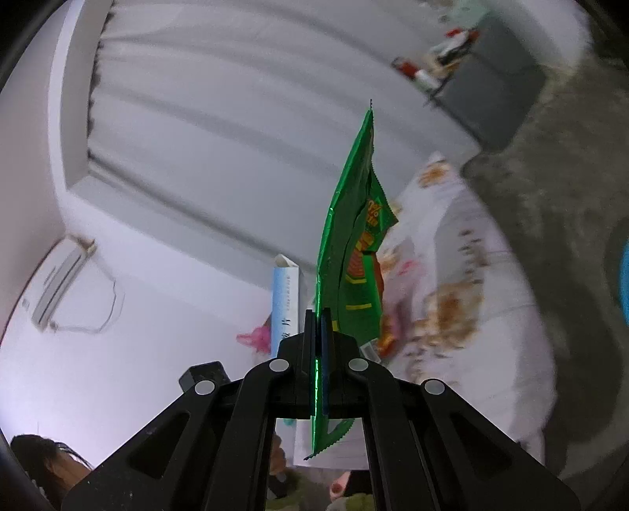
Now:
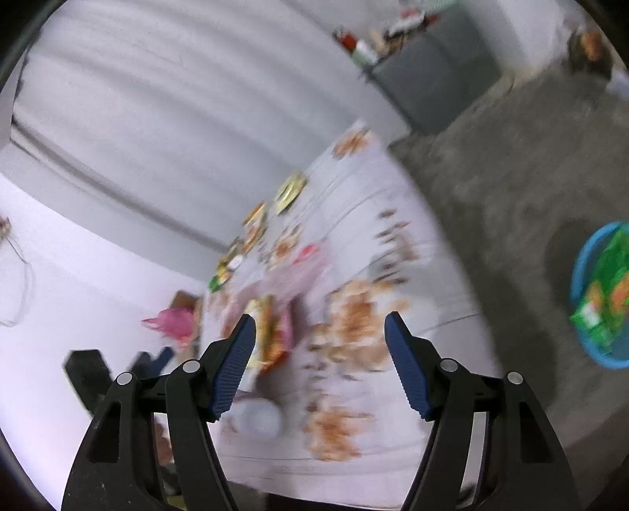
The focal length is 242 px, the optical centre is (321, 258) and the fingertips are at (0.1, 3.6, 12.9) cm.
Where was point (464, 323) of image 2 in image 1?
[523, 310]
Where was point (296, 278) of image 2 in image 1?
[400, 286]
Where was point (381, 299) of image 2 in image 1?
[464, 296]
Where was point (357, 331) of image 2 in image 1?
[448, 321]
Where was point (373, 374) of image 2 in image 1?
[459, 351]
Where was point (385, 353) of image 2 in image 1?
[466, 334]
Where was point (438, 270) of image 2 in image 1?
[504, 272]
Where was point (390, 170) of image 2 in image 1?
[466, 196]
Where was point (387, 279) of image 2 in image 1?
[467, 281]
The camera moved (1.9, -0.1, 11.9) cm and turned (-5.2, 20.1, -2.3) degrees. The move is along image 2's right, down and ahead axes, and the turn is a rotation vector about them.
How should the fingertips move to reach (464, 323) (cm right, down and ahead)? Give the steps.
In image 1: (523, 310)
Lens distortion: too large to triangulate
Estimated depth ~ 15.5 cm
Right of the camera ~ 10.8 cm
Down from the camera ~ 4.9 cm
From the fingertips = (right, down, depth) - fingertips = (10.8, 4.9, 15.5) - (0.1, 3.6, 12.9) = (10.7, 1.3, 2.6) cm
Would closing now pinch that exact spot? no
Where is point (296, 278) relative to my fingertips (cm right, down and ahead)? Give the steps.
In image 1: (400, 286)
Lens distortion: too large to triangulate
Estimated depth ~ 32.2 cm
Right of the camera = (x - centre x) * depth / focal length = (296 - 321) * 32.2 / 242 = -3.3 cm
Down from the camera = (y - centre y) * depth / focal length = (278 - 258) * 32.2 / 242 = 2.7 cm
From the fingertips = (right, down, depth) - fingertips = (-3.3, 2.7, 32.2) - (0.1, 3.6, 12.9) = (-3.4, -0.9, 19.3) cm
Would closing now pinch that exact spot? no
